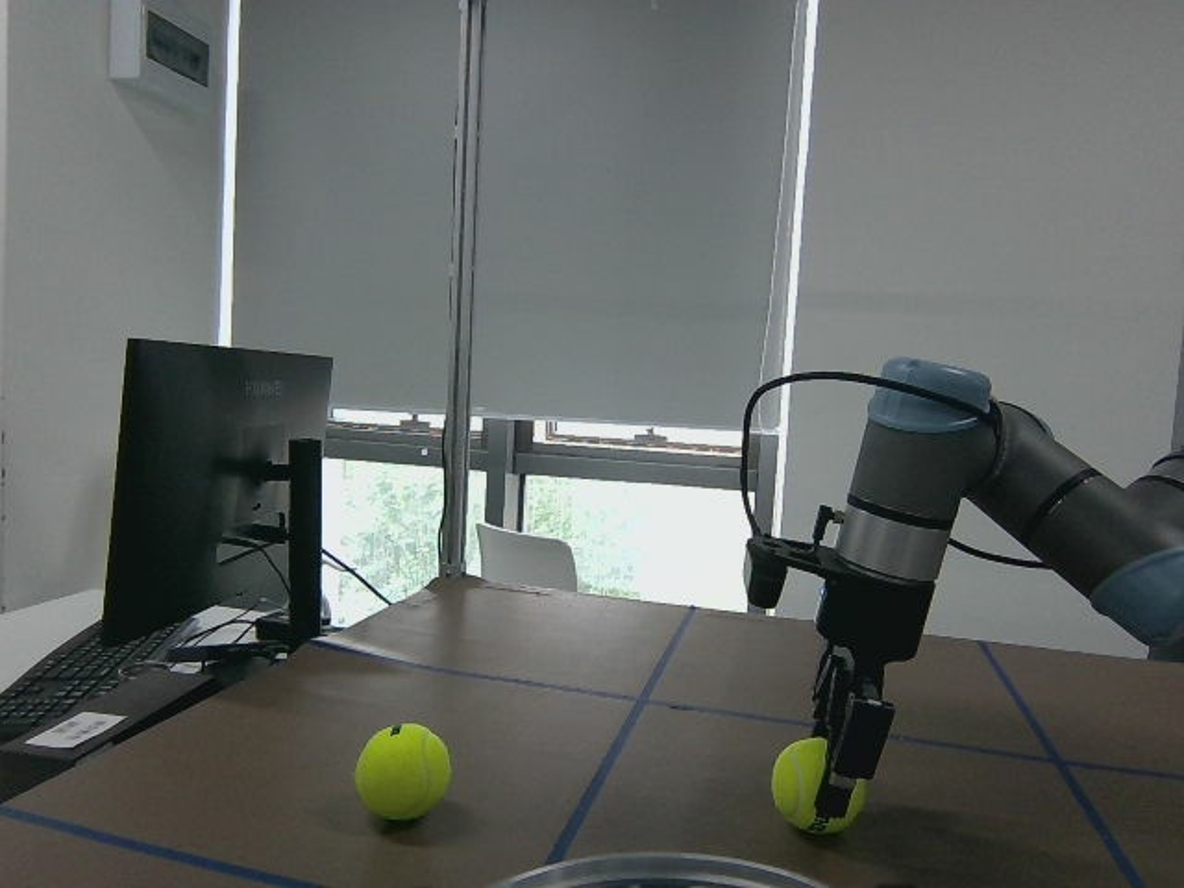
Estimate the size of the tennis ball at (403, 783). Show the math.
Real size ≈ 6.5 cm
Edge pixels: (403, 724), (403, 818)
Size in the image = 818 - 724 = 94 px
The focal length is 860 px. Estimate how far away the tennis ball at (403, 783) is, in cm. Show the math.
Depth = focal length * real size / size in the image = 860 * 6.5 / 94 = 59.5 cm
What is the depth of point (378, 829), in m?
0.618
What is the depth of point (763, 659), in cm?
105.4
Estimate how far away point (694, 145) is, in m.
2.341
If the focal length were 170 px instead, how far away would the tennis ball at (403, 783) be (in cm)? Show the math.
Depth = focal length * real size / size in the image = 170 * 6.5 / 94 = 11.8 cm
